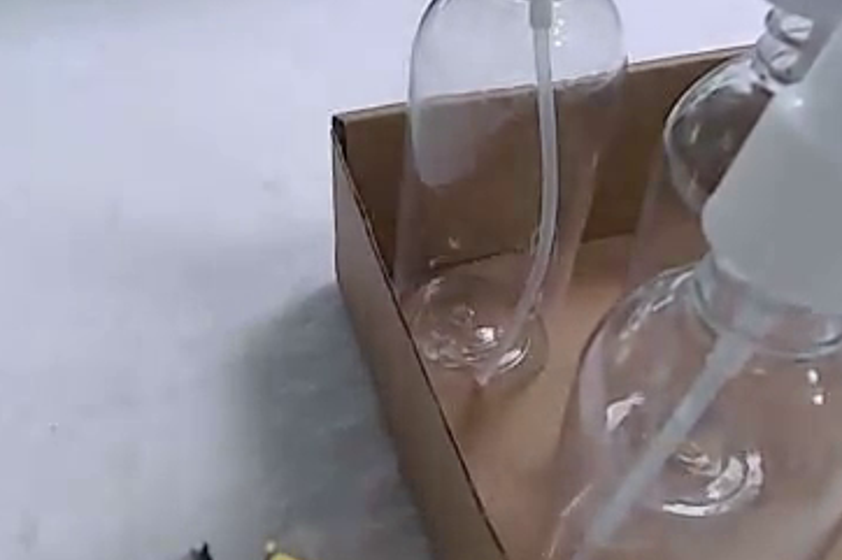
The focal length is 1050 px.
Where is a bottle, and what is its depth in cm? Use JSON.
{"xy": [519, 54], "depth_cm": 20.6}
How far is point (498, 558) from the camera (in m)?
0.185
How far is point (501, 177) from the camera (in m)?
0.229
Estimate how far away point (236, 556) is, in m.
0.247
